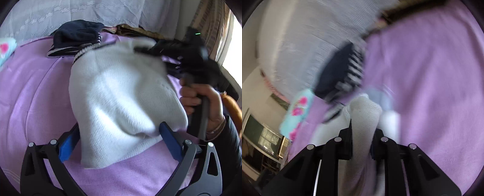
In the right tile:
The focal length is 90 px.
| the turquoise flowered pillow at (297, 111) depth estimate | 54.7 cm. |
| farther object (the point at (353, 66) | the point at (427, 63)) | The point at (353, 66). |
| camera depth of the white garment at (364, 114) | 9.9 cm. |
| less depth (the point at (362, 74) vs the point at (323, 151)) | The point at (323, 151). |
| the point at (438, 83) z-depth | 9.2 cm. |
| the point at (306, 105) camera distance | 60.4 cm. |
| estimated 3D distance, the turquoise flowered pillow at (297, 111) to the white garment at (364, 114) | 64.7 cm. |
